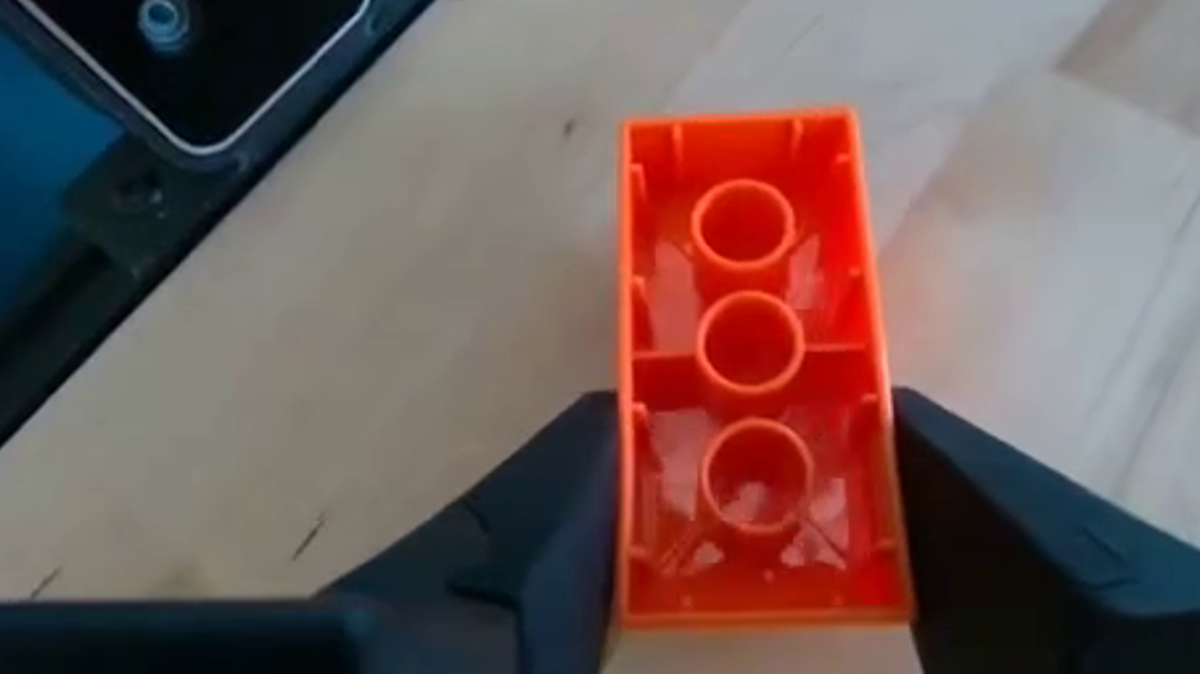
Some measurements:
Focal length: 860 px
- Does the orange brick surpass 0.6 in in width? (yes/no)
= yes
- From where the camera stands, is the table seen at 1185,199 or the orange brick closer?
= orange brick
- What is the longest dimension of the orange brick? Measure in inches. Just the number.
= 2.5
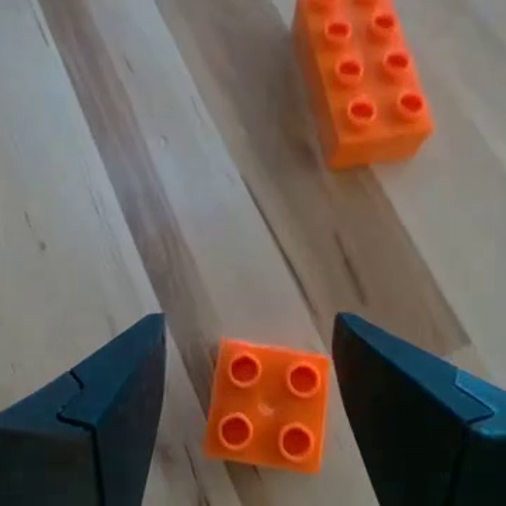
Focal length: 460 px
- Does the small square orange block seen at 266,402 surpass 1.9 in in width? (yes/no)
= no
- From where the camera stands, is the longer orange block seen at 360,73 or the small square orange block seen at 266,402 closer?
= small square orange block
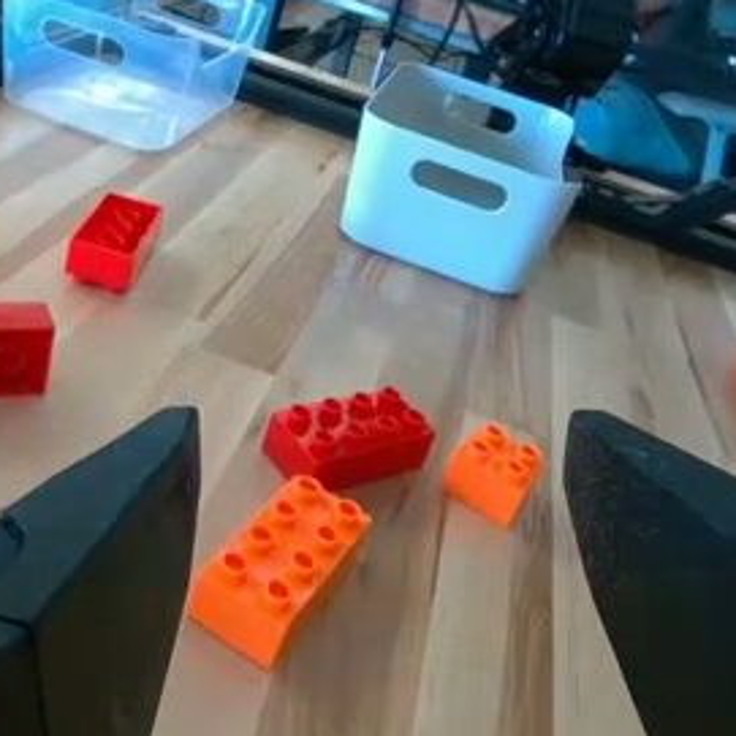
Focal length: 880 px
- Does the small orange block seen at 490,465 surpass 0.6 in in width? (yes/no)
= yes
- From where the camera stands, is the small orange block seen at 490,465 or the tilted red block seen at 112,237 closer?
= small orange block
